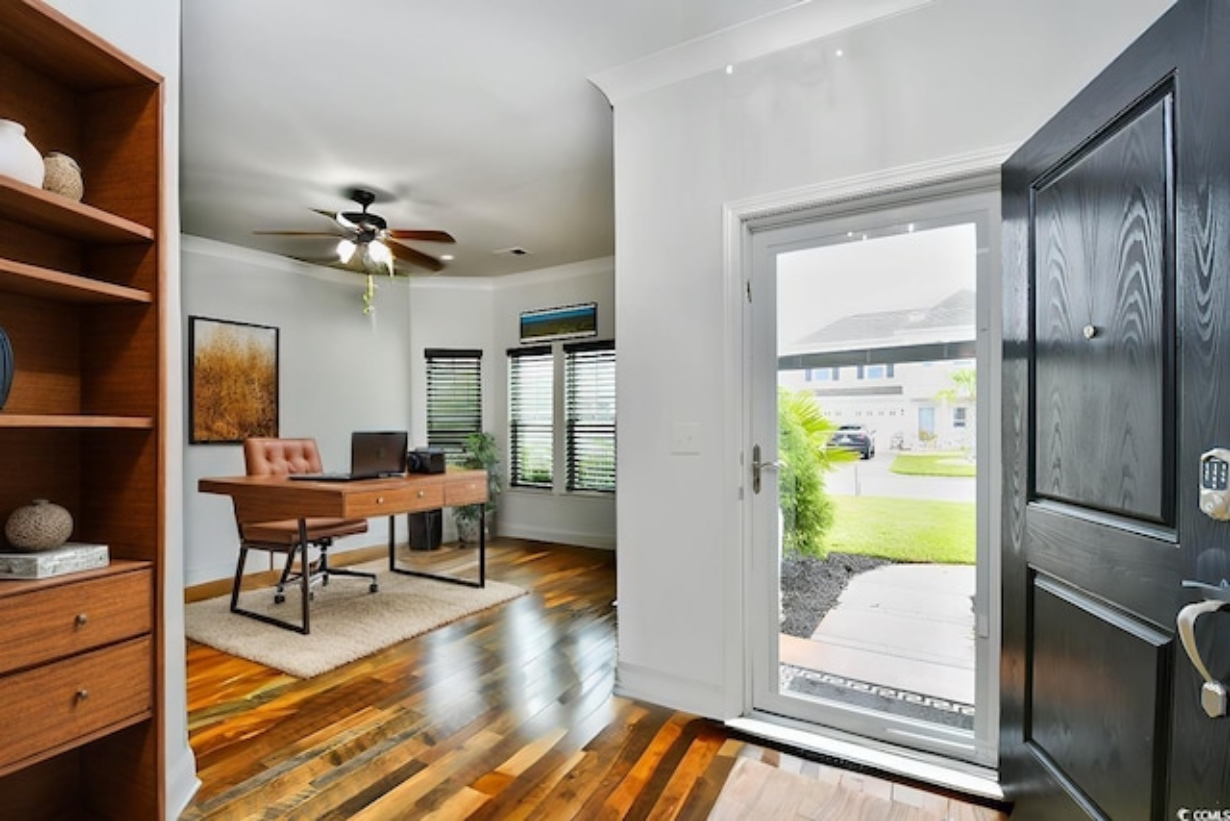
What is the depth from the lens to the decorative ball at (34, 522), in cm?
141.9
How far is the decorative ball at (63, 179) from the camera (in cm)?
145.6
